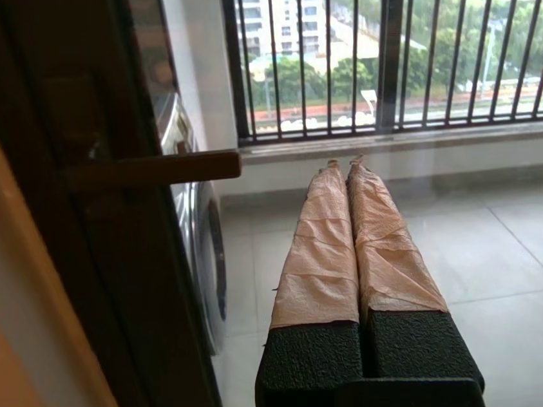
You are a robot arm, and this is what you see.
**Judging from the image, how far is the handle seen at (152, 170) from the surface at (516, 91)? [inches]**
92.2 in

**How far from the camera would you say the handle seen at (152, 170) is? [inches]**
12.4 in

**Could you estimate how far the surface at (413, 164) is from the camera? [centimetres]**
211.5 cm

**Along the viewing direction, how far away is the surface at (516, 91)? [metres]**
2.113 m

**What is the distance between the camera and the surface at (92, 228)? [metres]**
0.339 m

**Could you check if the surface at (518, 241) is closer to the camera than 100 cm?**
no

